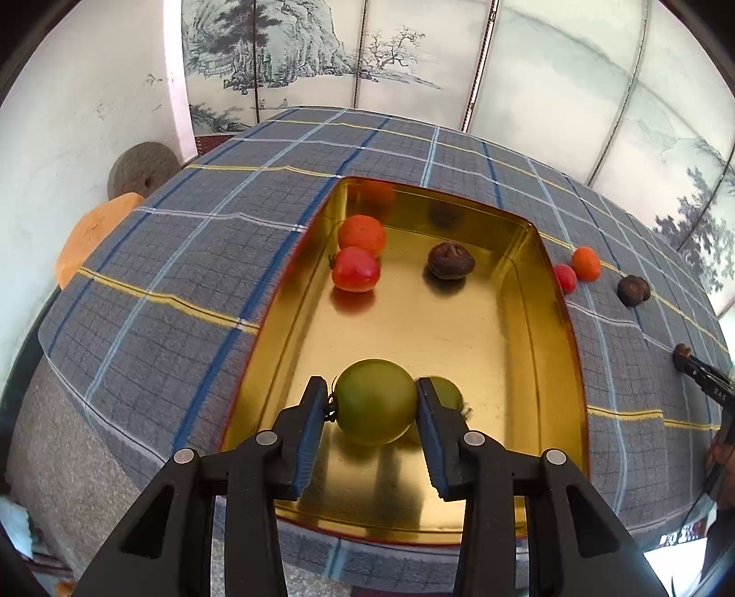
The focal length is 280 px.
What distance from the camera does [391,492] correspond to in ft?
0.42

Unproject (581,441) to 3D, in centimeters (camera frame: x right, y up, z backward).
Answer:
(11.3, -6.9, -10.6)

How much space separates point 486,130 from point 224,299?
0.93 metres

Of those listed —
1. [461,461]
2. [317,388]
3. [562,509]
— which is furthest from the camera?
[317,388]

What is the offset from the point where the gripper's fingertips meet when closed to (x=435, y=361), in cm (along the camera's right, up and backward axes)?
(4.4, 0.2, -4.9)

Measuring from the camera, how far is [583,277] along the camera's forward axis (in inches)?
9.55

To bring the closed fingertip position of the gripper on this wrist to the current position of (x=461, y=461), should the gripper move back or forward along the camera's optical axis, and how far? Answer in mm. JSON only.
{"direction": "back", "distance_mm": 63}

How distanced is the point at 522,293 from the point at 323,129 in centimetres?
42.1

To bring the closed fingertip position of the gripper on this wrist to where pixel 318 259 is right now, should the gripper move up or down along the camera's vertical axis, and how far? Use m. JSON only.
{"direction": "up", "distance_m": 0.074}

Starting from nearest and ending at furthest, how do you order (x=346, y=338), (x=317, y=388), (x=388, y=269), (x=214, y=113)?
(x=317, y=388), (x=346, y=338), (x=388, y=269), (x=214, y=113)

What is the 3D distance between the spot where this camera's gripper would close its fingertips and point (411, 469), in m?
0.06

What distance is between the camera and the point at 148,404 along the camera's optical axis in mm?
136

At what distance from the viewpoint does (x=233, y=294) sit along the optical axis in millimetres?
195

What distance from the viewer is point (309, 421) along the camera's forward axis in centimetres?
8.3

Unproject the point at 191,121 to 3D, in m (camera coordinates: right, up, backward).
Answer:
(-1.004, 1.077, -1.096)

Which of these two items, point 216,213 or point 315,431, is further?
point 216,213

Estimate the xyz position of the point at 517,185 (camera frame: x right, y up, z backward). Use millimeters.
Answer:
(235, 199, -369)

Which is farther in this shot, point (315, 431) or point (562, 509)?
point (315, 431)

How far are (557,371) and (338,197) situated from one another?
0.21 metres

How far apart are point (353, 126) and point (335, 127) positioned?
0.04 m

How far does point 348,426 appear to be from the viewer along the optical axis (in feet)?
0.34

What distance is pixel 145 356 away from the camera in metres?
0.15

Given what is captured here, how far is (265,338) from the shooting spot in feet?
0.44

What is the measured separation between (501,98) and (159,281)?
966 millimetres

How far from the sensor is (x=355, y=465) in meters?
0.14

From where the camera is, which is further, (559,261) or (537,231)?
(559,261)

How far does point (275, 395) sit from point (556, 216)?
41.6 cm
